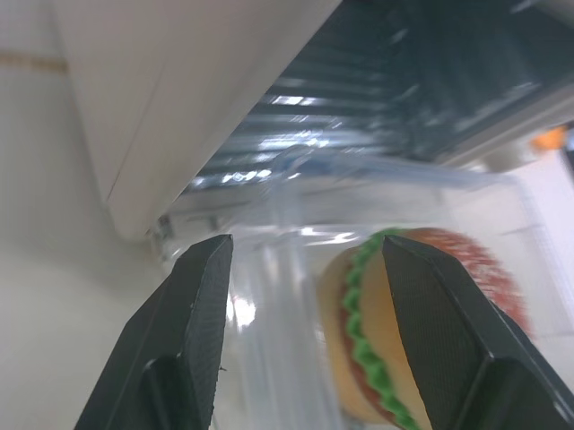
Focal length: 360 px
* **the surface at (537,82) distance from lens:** 9.3 inches
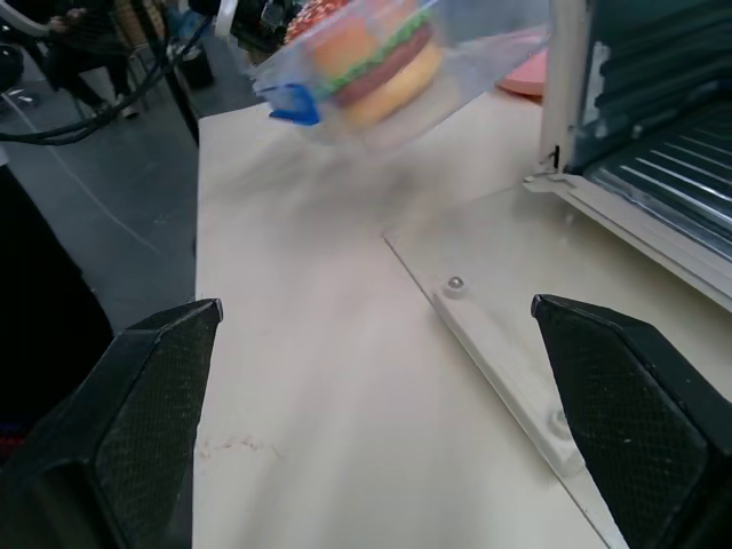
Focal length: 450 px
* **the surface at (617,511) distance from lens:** 2.8 inches
